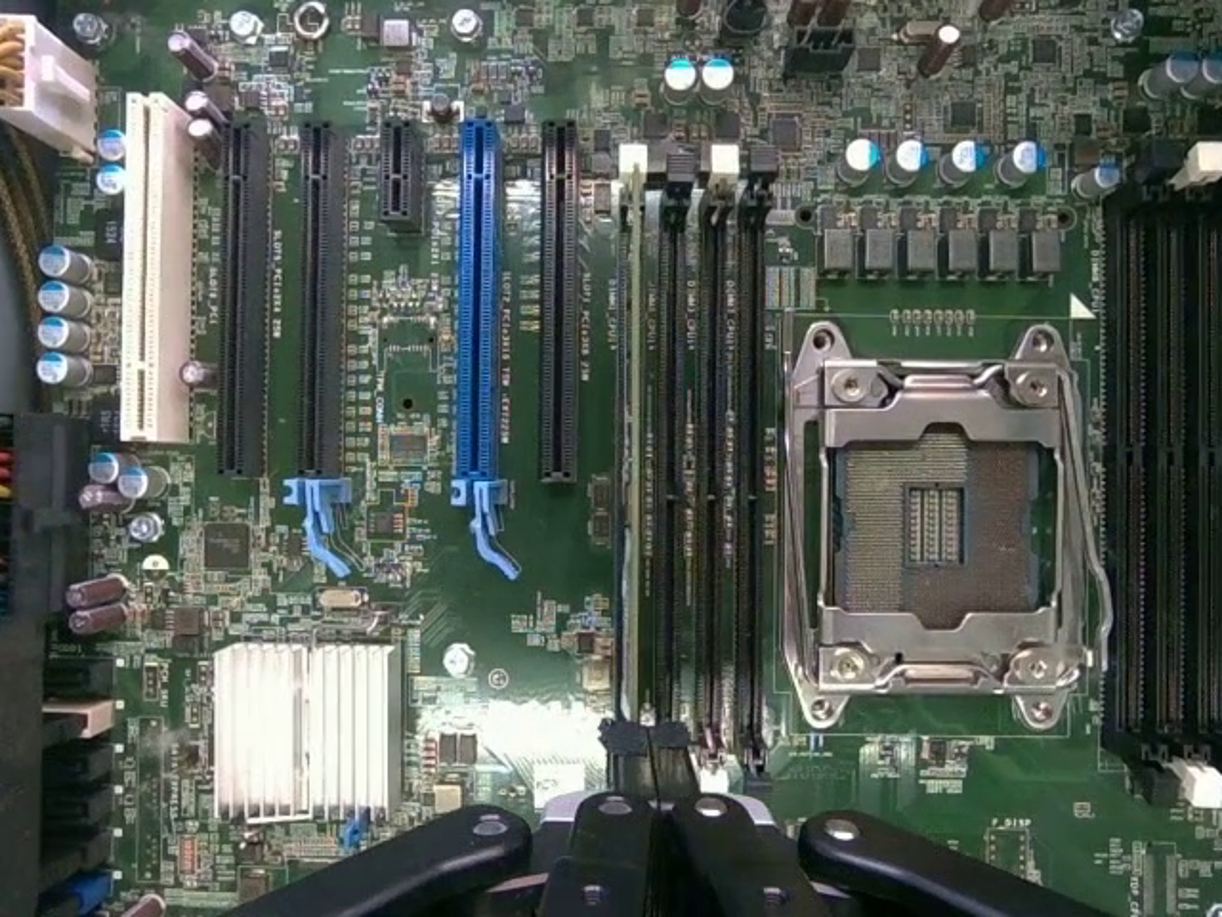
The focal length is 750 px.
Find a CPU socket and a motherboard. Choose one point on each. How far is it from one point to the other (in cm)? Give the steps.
CPU socket: at (940, 533), depth ≈ 19.0 cm
Motherboard: at (548, 371), depth ≈ 19.1 cm
Difference in the image plane ≈ 10.7 cm
Depth difference = 19.1 - 19.0 = 0.1 cm
Total distance = √(difference in the image plane² + depth difference²) = √(10.7² + 0.1²) = 10.7 cm
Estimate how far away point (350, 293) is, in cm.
19.6
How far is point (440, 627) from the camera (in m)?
0.194
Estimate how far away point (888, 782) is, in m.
0.191
